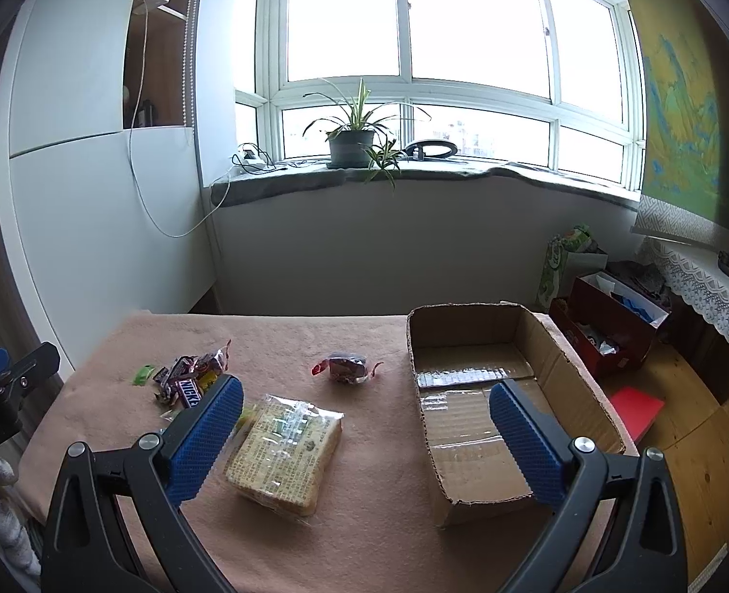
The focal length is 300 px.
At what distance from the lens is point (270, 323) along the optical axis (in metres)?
0.463

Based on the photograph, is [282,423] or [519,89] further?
[519,89]

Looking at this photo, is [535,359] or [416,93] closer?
[535,359]

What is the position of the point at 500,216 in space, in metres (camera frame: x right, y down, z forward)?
(0.407, -0.237, 0.807)

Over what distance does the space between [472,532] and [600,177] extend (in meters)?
2.114

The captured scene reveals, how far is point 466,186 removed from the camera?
76.8 centimetres

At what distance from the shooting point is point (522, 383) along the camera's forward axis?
12.47 inches

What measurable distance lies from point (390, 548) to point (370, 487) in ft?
0.207

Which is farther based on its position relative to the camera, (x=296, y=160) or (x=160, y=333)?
(x=296, y=160)

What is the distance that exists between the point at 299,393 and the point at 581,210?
99.7 cm

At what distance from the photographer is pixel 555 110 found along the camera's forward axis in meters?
1.199

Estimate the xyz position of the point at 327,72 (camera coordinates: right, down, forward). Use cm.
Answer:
(-19.0, -115.6, 122.4)

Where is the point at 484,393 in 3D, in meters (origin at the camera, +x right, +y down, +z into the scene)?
(0.138, 0.112, 0.312)

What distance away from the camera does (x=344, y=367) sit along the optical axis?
33.6 centimetres

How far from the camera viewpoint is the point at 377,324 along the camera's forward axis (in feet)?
1.493

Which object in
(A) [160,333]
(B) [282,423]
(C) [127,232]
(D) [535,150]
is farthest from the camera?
(D) [535,150]

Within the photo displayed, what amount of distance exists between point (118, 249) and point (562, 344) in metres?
0.833

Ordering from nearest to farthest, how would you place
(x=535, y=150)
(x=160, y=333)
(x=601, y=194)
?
(x=160, y=333) < (x=601, y=194) < (x=535, y=150)

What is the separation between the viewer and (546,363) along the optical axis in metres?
0.301

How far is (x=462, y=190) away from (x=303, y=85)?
1083 millimetres

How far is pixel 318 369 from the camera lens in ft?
1.101

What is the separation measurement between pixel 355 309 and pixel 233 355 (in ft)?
1.935

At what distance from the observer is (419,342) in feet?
1.278
